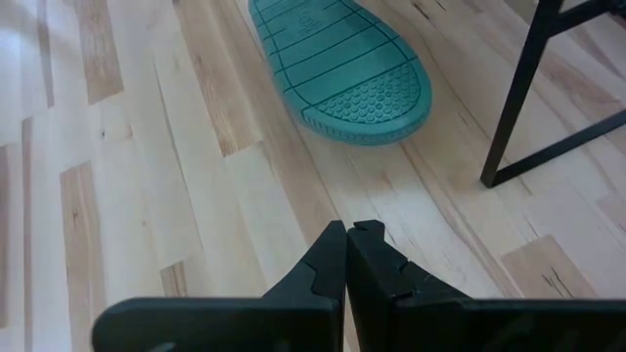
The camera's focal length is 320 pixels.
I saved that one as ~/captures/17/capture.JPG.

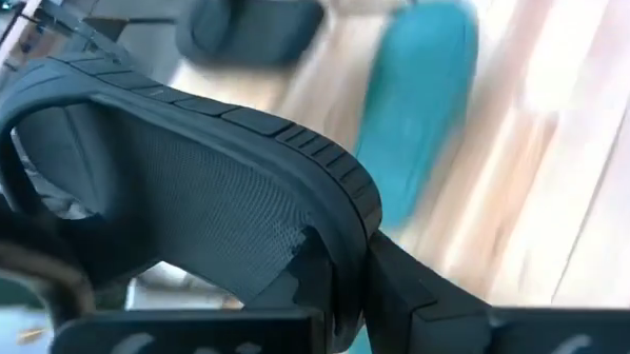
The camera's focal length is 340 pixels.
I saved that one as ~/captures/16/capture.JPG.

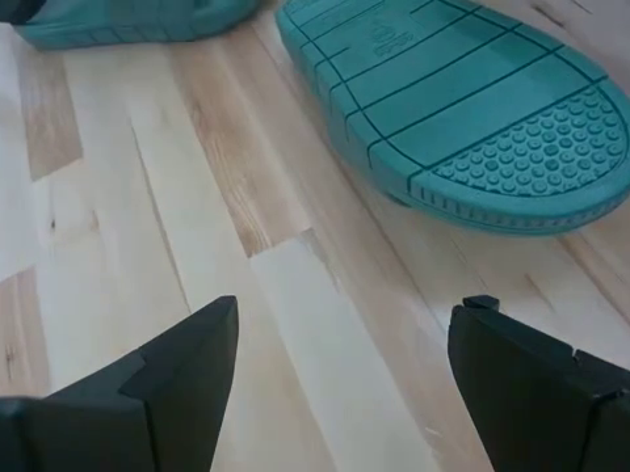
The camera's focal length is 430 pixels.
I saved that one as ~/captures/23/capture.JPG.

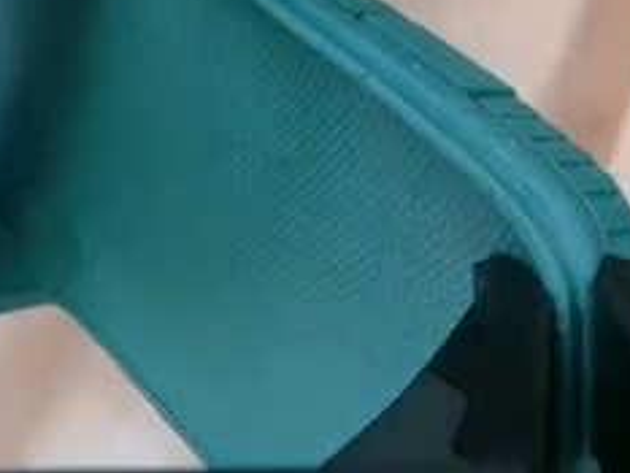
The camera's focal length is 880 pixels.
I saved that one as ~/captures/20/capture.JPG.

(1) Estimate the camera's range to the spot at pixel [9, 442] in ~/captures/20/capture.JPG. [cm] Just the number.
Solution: 37.1
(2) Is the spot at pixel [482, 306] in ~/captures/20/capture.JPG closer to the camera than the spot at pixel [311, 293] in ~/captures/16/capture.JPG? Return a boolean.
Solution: False
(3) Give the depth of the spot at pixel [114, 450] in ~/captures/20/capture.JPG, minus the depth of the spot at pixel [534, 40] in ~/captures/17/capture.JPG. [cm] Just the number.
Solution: 21.1
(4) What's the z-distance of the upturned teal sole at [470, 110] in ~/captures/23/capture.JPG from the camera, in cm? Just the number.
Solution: 19.0
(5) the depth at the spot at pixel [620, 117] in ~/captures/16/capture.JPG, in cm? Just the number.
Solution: 29.8
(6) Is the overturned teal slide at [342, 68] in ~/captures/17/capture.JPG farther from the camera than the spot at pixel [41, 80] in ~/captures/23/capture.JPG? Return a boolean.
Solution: False
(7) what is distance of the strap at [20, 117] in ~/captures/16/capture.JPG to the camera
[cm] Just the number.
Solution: 12.4
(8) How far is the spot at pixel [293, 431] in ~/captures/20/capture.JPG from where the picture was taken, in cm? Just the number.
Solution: 15.7
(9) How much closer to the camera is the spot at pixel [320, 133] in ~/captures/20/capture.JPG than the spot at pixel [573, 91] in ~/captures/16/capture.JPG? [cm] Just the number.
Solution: 18.8
